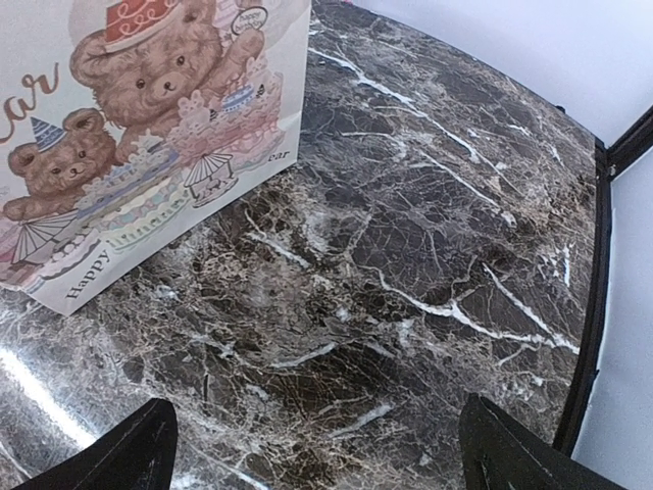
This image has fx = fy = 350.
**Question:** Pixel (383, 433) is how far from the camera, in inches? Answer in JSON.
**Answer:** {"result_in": 7.6}

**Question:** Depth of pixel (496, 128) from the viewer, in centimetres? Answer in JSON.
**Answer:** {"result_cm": 31.0}

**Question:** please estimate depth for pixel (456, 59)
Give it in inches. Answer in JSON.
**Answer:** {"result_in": 13.9}

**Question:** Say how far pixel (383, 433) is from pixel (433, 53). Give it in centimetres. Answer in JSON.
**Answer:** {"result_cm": 38.7}

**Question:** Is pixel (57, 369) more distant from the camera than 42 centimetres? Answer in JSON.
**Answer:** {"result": false}

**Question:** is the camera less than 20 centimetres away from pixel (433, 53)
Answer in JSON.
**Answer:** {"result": false}

